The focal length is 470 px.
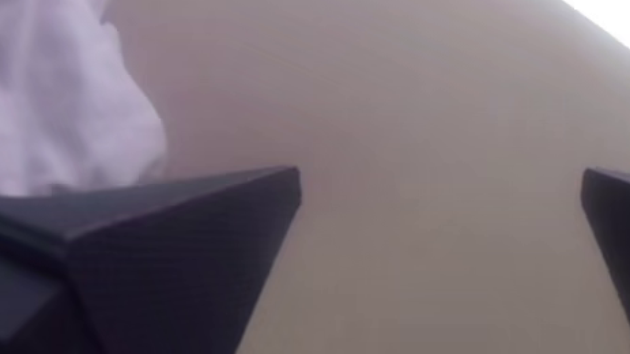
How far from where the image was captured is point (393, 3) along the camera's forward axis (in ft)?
1.277

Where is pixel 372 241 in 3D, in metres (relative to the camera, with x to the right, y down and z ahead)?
(0.040, 0.048, 0.342)

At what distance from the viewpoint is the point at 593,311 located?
1.181 ft

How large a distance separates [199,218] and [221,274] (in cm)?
1.4

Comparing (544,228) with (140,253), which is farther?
(544,228)

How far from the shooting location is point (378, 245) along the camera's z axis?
13.45 inches

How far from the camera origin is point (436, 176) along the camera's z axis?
1.188 feet

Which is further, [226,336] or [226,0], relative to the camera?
[226,0]

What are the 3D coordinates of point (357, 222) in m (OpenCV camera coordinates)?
(0.030, 0.033, 0.343)

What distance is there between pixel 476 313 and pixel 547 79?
0.237 m

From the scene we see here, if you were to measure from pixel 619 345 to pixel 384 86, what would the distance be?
1.078ft

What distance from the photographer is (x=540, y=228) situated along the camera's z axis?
0.370 metres

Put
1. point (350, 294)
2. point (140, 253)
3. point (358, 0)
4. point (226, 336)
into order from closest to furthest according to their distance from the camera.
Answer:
point (140, 253), point (226, 336), point (350, 294), point (358, 0)

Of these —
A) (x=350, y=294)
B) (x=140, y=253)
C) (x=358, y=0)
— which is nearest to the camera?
(x=140, y=253)

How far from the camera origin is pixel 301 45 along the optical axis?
363 mm

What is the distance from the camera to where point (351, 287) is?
1.088 feet

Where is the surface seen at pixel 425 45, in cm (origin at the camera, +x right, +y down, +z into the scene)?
(9.5, -11.4, 38.7)

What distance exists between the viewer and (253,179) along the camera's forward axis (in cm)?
9.6

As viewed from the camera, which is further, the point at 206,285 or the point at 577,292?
the point at 577,292

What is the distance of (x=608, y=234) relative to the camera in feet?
0.288

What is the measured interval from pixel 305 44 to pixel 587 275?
319 millimetres

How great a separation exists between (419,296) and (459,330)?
0.043m

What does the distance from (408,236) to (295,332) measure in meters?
0.112
